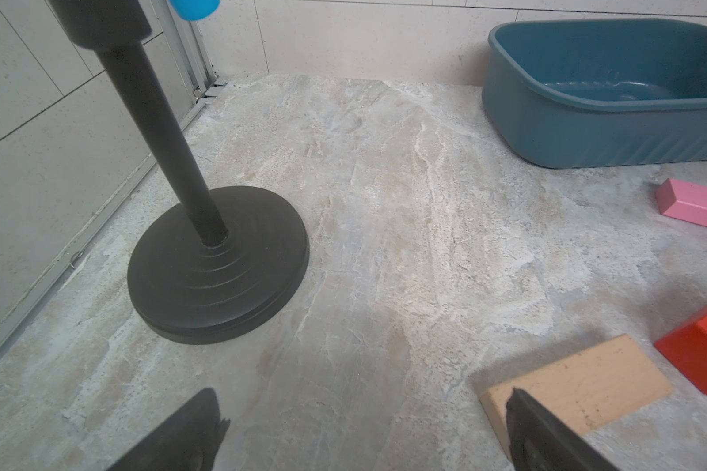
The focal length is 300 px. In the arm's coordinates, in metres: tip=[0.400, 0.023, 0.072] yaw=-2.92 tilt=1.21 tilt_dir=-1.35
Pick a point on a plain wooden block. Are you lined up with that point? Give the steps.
Plain wooden block: pixel (598, 384)
Spot straight below the gripper: (365, 439)
Error right in the picture: about 0.119 m
Error up in the picture: about 0.019 m
Picture right, in the arm's axes = (cos(yaw), sin(yaw)) = (cos(-2.92), sin(-2.92)) = (-0.976, -0.220)
Picture up, in the arm's axes = (-sin(yaw), cos(yaw)) = (0.220, -0.976)
Move = error right * picture right + error up * picture up = 0.119 * (-0.976, -0.220) + 0.019 * (0.220, -0.976) = (-0.112, -0.045) m
New position = tip + move = (0.400, 0.023) + (-0.112, -0.045) = (0.288, -0.022) m
Length of the move = sqrt((-0.112)^2 + (-0.045)^2) = 0.121 m
Lined up (within 0.02 m)? 0.121 >= 0.02, so no
